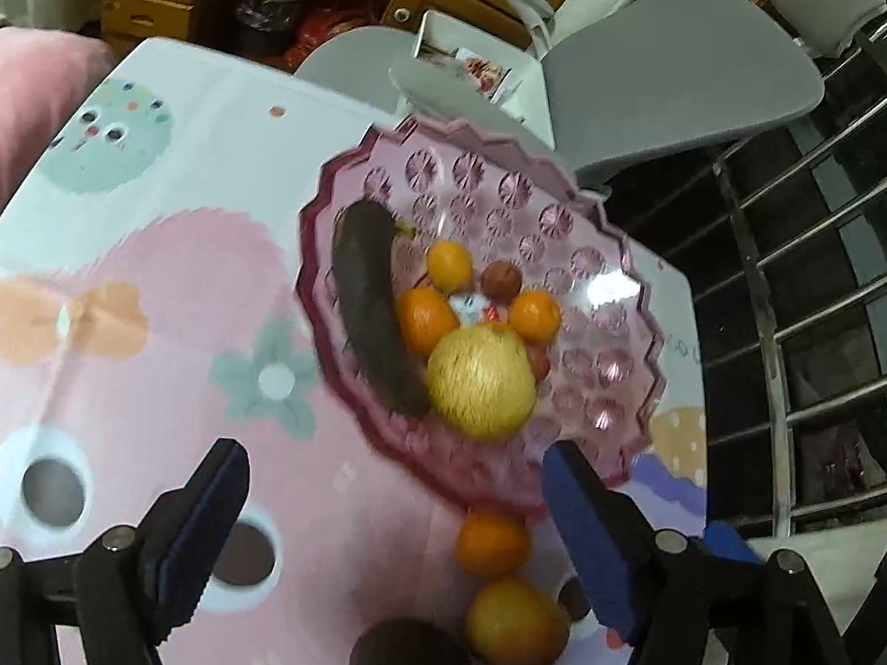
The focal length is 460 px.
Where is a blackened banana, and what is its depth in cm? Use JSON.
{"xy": [373, 313], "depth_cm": 22.3}
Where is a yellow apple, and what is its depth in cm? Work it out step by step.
Pixel: (483, 381)
Opposite edges: (474, 323), (488, 441)
Size in the image = sqrt((488 - 474)^2 + (441 - 323)^2) = 119 px
True size: about 6.3 cm
Depth = focal length * true size / size in the image = 460 * 6.3 / 119 = 24.4 cm
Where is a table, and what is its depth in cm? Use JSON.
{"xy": [153, 283], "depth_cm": 26.0}
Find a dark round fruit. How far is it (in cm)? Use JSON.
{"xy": [409, 660], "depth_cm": 19.3}
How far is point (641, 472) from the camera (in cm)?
35.4
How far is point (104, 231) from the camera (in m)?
0.257
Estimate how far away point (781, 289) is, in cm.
46.6
